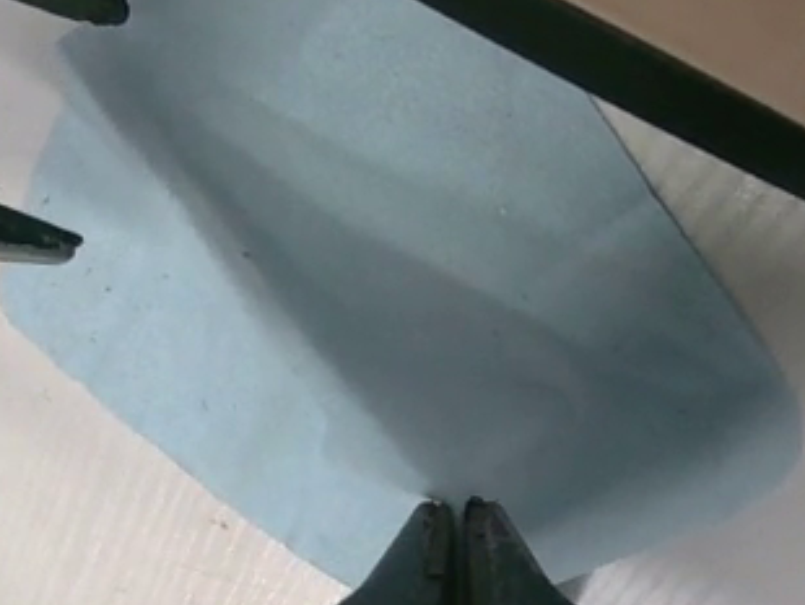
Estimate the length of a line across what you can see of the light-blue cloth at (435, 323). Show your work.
Actual span ~ 14.4 cm
Opposite edges: (74, 34), (691, 527)
Apparent span = sqrt((691 - 74)**2 + (527 - 34)**2) = 790 px
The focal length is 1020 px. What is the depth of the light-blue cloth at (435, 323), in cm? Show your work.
Distance from the camera = focal length * actual span / apparent span = 1020 * 14.4 / 790 = 18.6 cm
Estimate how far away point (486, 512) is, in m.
0.140
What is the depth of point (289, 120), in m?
0.177
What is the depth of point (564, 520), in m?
0.176
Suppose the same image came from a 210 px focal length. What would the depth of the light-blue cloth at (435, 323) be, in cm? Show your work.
Distance from the camera = focal length * actual span / apparent span = 210 * 14.4 / 790 = 3.8 cm
